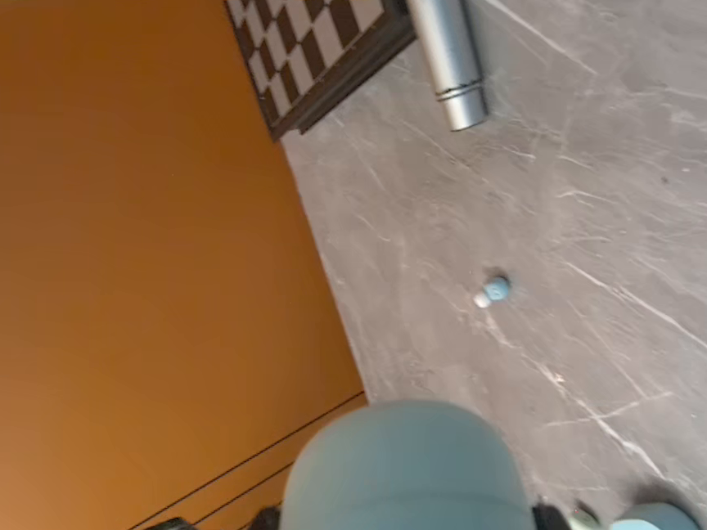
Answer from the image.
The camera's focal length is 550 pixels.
Please tell me the depth of the spot at pixel (125,311) as seen from the camera. Answer in cm. Format: JSON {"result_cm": 71}
Report the depth value at the spot at pixel (308,253). Answer in cm. Format: JSON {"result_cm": 80}
Quick check: how far is the spot at pixel (308,253) from the spot at pixel (582,325)? Answer in cm. Format: JSON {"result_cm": 50}
Range to the spot at pixel (436,115)? Answer in cm. Format: JSON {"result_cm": 41}
What's the depth to the spot at pixel (33,273)? Answer in cm. Format: JSON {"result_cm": 67}
